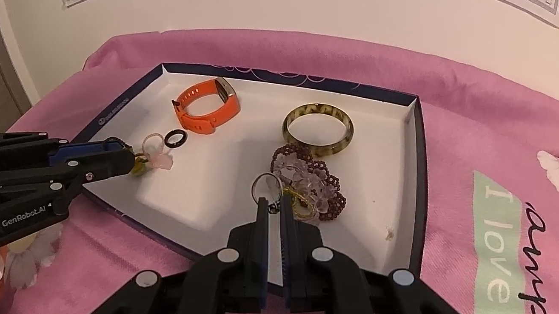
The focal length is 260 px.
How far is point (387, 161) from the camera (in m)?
0.201
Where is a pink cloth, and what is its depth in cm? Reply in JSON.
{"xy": [98, 256], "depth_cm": 15.3}
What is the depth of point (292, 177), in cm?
18.6
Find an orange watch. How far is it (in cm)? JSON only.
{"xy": [198, 124], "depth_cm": 23.1}
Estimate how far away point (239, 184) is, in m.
0.198
